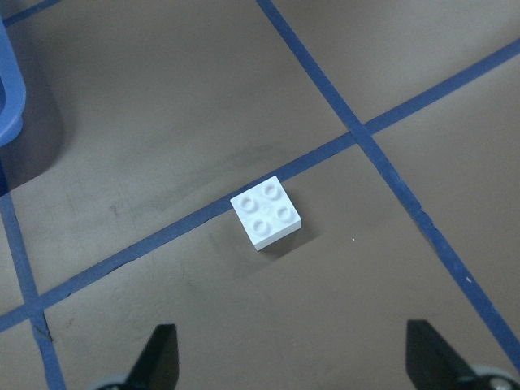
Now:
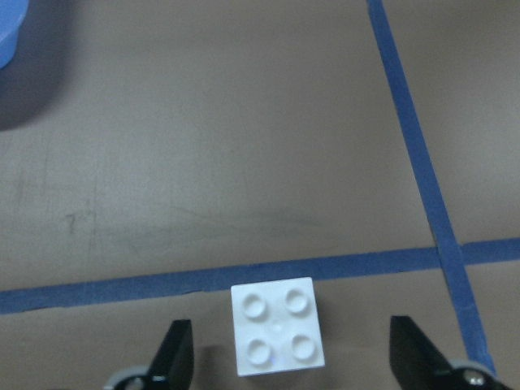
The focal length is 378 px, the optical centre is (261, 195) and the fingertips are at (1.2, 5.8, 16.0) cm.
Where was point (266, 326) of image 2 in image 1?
[259, 212]
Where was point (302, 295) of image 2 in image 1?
[274, 187]
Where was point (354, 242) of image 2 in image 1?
[298, 149]
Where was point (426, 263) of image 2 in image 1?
[347, 143]
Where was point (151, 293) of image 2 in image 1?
[184, 230]
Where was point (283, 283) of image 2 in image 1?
[260, 185]
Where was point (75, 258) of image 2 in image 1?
[126, 230]
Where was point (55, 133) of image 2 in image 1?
[77, 161]
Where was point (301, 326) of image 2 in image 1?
[279, 203]
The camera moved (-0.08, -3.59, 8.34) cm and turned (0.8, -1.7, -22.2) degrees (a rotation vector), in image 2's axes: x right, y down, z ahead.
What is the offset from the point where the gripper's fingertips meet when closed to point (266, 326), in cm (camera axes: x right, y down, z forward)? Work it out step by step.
Same point in image 1: (259, 212)
Lens distortion: small
Corrected for the turn = (259, 212) rotated by (-0.8, 1.7, 22.2) degrees = (263, 217)
Parallax in y = 217 - 326 = -109 px
Pixels from centre = 217 - 195 = 22 px
Depth = (focal length × move down - pixels from centre × move ahead) / parallax = (378 × (-3.59) - 22 × 8.34) / (-109) = (-1357.02 - 183.48) / (-109) = -1540.5 / (-109) = 14.1 cm
Right of the camera = (x - centre x) × depth / focal length = (266 - 261) × 14.1 / 378 = 0.2 cm
Down from the camera = (y - centre y) × depth / focal length = (326 - 195) × 14.1 / 378 = 4.9 cm
Offset = (right, down, depth) - fingertips = (0.2, 4.9, 14.1) - (1.2, 5.8, 16.0) = (-1.0, -0.9, -1.9) cm
Between the fingers? maybe
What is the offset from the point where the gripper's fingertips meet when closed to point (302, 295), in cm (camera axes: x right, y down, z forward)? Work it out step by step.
Same point in image 1: (274, 187)
Lens distortion: small
Corrected for the turn = (274, 187) rotated by (-0.8, 1.7, 22.2) degrees = (286, 200)
Parallax in y = 200 - 295 = -95 px
Pixels from centre = 200 - 195 = 5 px
Depth = (focal length × move down - pixels from centre × move ahead) / parallax = (378 × (-3.59) - 5 × 8.34) / (-95) = (-1357.02 - 41.7) / (-95) = -1398.72 / (-95) = 14.7 cm
Right of the camera = (x - centre x) × depth / focal length = (302 - 261) × 14.7 / 378 = 1.6 cm
Down from the camera = (y - centre y) × depth / focal length = (295 - 195) × 14.7 / 378 = 3.9 cm
Offset = (right, down, depth) - fingertips = (1.6, 3.9, 14.7) - (1.2, 5.8, 16.0) = (0.4, -1.9, -1.3) cm
Between the fingers? no
